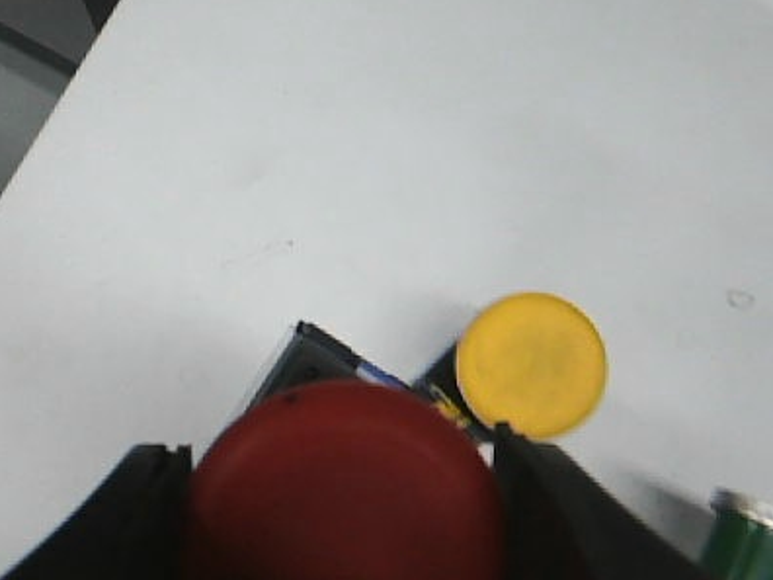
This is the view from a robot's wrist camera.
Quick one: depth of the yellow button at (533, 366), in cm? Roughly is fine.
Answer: 24 cm, roughly.
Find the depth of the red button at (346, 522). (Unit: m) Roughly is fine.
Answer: Maybe 0.11 m.
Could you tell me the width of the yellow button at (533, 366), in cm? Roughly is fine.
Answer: About 4 cm.
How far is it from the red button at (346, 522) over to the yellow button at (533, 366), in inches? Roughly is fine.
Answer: About 5 in.
